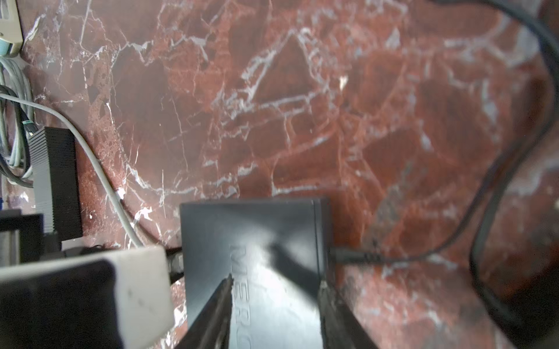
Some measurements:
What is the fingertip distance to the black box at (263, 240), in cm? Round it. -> 2 cm.
